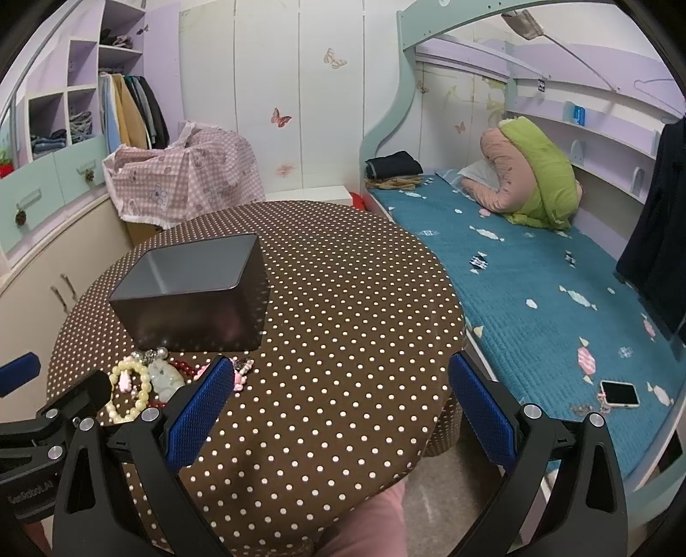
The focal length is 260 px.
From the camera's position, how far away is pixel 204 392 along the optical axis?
0.271ft

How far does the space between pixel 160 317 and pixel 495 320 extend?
723 mm

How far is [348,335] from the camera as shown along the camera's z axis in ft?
0.77

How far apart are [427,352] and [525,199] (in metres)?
1.31

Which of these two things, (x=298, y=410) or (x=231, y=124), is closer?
(x=298, y=410)

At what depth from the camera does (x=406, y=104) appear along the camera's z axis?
4.560 ft

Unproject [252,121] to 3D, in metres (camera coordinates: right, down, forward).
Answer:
(-0.537, -1.031, 1.377)

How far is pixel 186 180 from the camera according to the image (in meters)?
0.84

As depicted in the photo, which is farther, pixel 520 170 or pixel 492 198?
pixel 492 198

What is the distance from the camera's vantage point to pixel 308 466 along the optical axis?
14.1 cm

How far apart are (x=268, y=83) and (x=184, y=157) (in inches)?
34.82

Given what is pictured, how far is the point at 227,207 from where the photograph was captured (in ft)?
3.74

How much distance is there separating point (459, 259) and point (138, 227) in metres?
1.35

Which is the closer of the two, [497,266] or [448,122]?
[497,266]

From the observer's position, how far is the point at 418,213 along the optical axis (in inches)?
46.71

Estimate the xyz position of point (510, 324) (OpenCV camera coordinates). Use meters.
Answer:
(0.464, 0.107, 0.598)

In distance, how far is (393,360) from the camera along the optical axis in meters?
0.21
